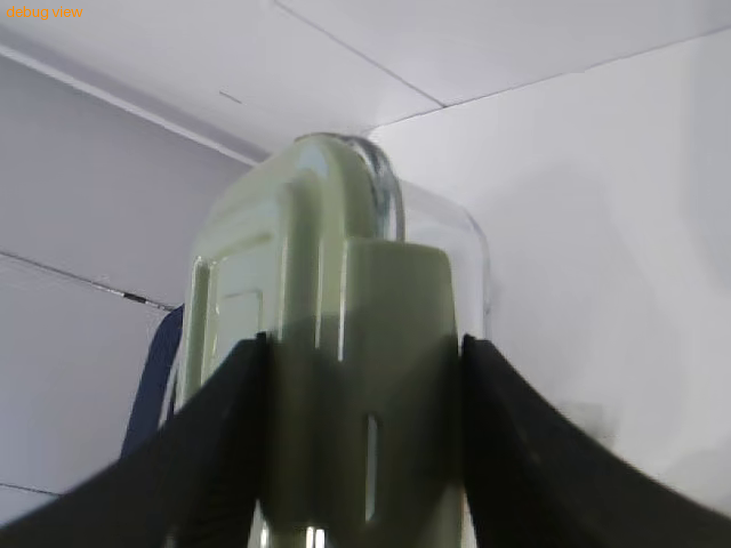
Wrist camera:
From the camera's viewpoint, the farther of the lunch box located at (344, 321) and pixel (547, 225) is pixel (547, 225).
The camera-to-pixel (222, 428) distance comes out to 0.081 m.
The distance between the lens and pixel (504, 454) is 0.080 m.
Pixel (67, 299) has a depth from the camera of 1.106 m.
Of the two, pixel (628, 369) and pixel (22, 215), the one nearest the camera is pixel (628, 369).
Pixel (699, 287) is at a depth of 0.330 m.
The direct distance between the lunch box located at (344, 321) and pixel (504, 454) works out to 0.036 m.
